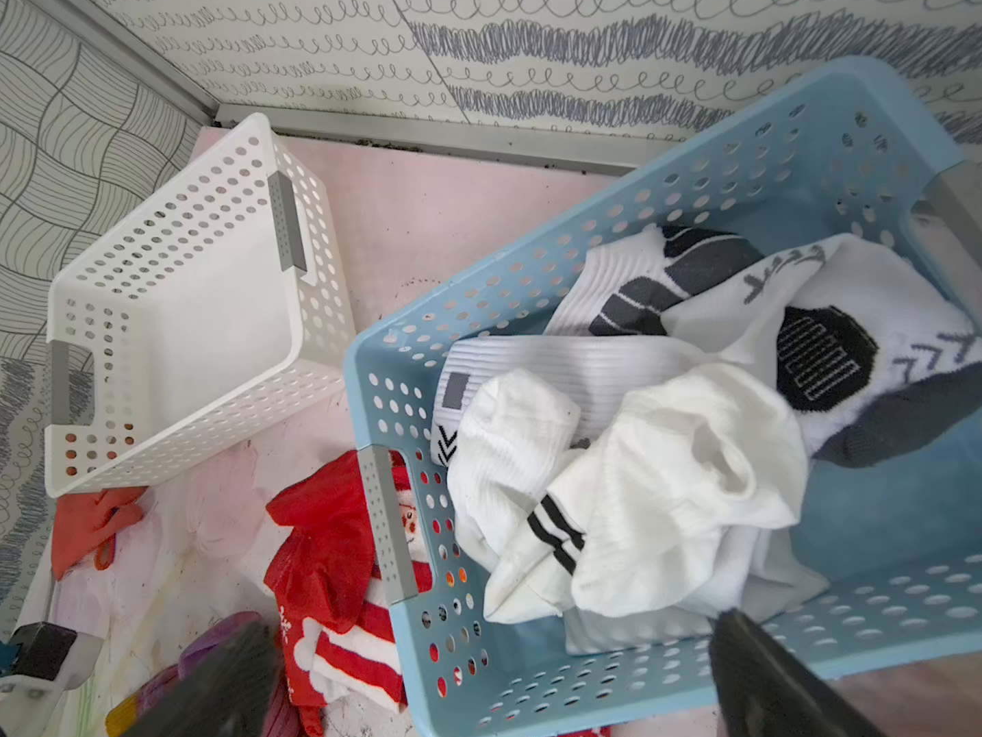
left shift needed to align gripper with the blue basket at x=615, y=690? no
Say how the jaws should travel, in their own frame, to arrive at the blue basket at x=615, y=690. right by 0.055 m, down by 0.112 m and forward by 0.060 m
